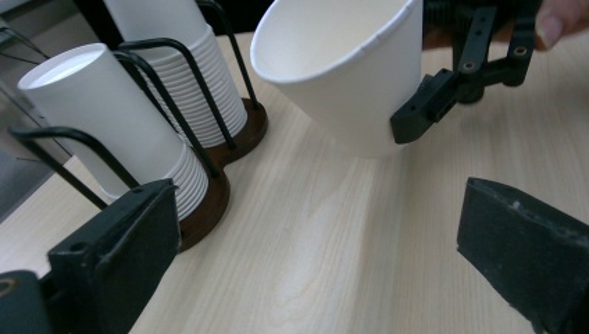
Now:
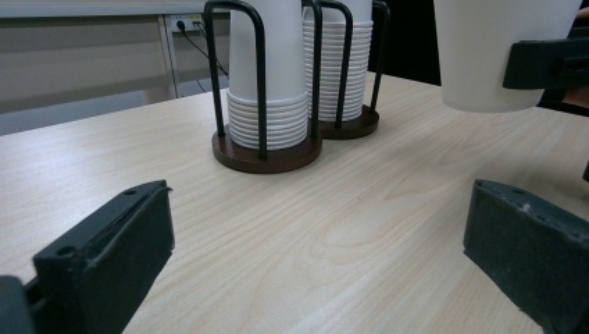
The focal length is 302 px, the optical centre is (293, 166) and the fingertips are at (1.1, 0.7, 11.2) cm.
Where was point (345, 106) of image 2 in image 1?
[228, 123]
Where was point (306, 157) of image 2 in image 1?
[220, 207]
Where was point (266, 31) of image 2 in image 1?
[101, 140]
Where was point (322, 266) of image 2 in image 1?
[287, 333]
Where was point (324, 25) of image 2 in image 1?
[157, 67]
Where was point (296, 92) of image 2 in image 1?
[175, 156]
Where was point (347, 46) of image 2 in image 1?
[197, 71]
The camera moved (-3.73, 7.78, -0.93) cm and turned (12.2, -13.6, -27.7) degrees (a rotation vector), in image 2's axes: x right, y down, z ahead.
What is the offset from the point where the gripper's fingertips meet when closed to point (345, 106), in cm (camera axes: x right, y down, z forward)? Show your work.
In image 1: (228, 123)
Lens distortion: small
Without the rotation = (228, 123) rotated by (-12.2, 13.6, 27.7) degrees = (310, 178)
Parallax in y = 178 - 106 = 72 px
Pixels from centre = 178 - 166 = 12 px
Depth = (focal length * move down - pixels from centre * move ahead) / parallax = (302 * 7.78 - 12 * (-0.93)) / 72 = (2349.56 - (-11.16)) / 72 = 2360.72 / 72 = 32.8 cm
Right of the camera = (x - centre x) * depth / focal length = (345 - 293) * 32.8 / 302 = 5.6 cm
Down from the camera = (y - centre y) * depth / focal length = (106 - 166) * 32.8 / 302 = -6.5 cm
Offset = (right, down, depth) - fingertips = (5.6, -6.5, 32.8) - (1.1, 0.7, 11.2) = (4.5, -7.2, 21.6) cm
Between the fingers? no
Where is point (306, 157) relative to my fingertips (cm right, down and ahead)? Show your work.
In image 1: (220, 207)
Lens distortion: small
Without the rotation = (220, 207) rotated by (-12.2, 13.6, 27.7) degrees = (263, 248)
Parallax in y = 248 - 157 = 91 px
Pixels from centre = 248 - 166 = 82 px
Depth = (focal length * move down - pixels from centre * move ahead) / parallax = (302 * 7.78 - 82 * (-0.93)) / 91 = (2349.56 - (-76.26)) / 91 = 2425.82 / 91 = 26.7 cm
Right of the camera = (x - centre x) * depth / focal length = (306 - 293) * 26.7 / 302 = 1.1 cm
Down from the camera = (y - centre y) * depth / focal length = (157 - 166) * 26.7 / 302 = -0.8 cm
Offset = (right, down, depth) - fingertips = (1.1, -0.8, 26.7) - (1.1, 0.7, 11.2) = (0.0, -1.5, 15.5) cm
Between the fingers? no
